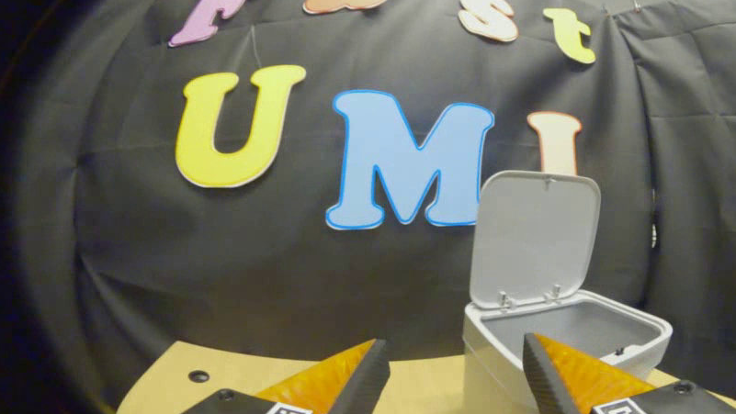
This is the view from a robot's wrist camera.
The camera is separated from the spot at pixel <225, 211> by 0.61 m.
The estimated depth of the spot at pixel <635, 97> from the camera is 0.58 m.
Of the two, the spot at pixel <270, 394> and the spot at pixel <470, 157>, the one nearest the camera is the spot at pixel <270, 394>.
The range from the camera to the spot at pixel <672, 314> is 0.45 m.
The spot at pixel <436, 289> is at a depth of 0.64 m.
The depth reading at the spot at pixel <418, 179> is 0.63 m.
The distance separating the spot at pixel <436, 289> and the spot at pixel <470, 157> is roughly 0.36 m.
